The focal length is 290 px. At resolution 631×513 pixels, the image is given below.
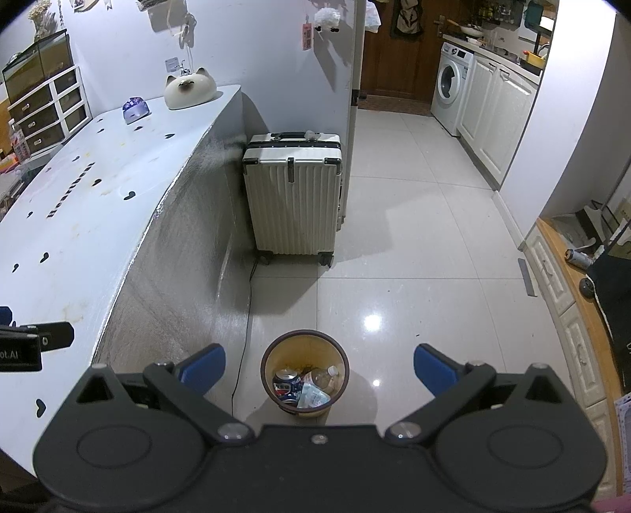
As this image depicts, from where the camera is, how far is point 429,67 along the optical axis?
2356 millimetres

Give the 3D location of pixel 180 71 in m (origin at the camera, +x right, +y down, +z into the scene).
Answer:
(-0.453, -0.645, 0.688)

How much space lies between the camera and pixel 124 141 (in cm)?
64.3

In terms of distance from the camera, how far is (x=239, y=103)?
33.93 inches

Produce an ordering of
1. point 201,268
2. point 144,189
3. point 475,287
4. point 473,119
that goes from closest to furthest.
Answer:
point 144,189 < point 201,268 < point 475,287 < point 473,119

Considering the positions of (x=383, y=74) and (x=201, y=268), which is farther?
(x=383, y=74)

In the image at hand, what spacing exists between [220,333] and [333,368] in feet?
1.151

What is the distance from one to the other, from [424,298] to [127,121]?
4.458ft

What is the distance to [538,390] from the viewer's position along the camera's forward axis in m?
0.070

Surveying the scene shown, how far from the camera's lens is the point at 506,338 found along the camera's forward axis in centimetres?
110.0

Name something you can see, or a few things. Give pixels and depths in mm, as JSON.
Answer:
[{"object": "bin", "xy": [306, 347], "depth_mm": 894}]

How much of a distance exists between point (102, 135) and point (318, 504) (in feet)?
3.652

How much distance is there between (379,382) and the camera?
3.299ft

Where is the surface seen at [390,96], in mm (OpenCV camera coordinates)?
(731, -1916, 2702)

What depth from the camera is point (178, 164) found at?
0.533 meters

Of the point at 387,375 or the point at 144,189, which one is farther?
the point at 387,375

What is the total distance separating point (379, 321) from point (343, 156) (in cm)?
68.7

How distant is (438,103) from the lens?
2.356 meters
